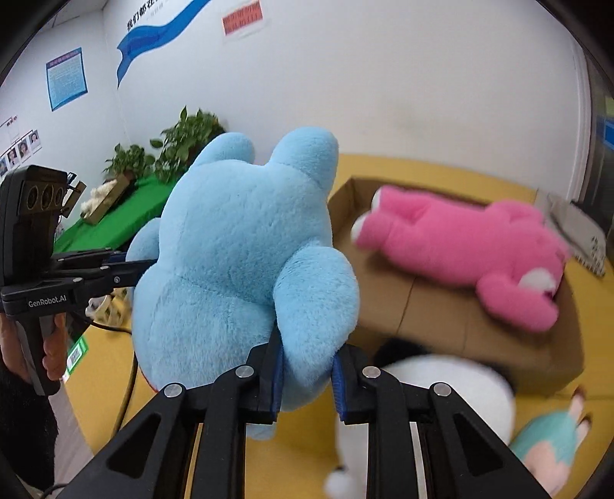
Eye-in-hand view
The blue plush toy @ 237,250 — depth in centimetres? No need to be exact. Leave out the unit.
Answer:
10
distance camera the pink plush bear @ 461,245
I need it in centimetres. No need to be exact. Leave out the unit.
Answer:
27
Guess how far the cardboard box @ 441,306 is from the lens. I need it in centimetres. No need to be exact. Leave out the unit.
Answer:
30
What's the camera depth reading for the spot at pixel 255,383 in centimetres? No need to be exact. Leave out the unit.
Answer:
7
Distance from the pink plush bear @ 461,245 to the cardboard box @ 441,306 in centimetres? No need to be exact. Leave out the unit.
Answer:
9
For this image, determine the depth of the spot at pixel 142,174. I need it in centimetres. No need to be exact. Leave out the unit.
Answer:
146
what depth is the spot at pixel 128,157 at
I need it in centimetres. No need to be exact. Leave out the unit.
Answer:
147
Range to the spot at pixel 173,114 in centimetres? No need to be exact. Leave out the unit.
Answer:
116
